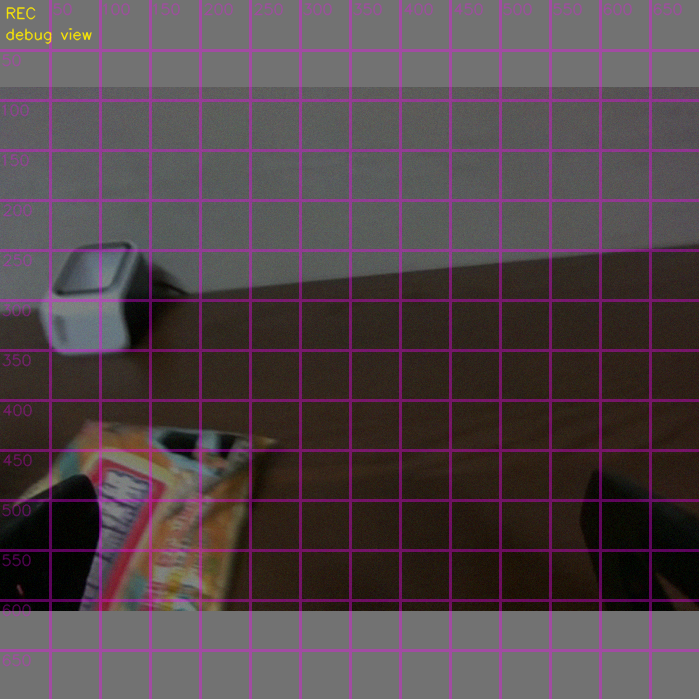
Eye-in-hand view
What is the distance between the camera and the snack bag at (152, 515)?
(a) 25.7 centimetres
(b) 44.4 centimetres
a
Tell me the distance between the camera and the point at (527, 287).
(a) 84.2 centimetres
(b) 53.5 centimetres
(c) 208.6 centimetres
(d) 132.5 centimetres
b
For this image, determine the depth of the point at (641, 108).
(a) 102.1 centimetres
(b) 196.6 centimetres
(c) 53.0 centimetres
c
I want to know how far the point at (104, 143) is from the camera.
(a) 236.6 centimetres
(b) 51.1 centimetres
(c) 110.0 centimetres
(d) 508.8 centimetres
b
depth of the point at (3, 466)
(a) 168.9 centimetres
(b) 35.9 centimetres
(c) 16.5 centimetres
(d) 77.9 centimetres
b
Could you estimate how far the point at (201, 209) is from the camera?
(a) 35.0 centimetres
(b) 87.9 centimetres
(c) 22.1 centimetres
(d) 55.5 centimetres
d
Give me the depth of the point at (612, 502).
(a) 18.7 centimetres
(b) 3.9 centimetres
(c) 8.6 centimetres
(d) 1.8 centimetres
c
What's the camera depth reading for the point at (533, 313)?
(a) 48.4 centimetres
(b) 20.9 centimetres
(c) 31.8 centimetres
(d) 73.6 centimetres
a
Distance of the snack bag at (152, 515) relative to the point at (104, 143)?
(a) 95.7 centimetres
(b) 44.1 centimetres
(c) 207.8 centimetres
b
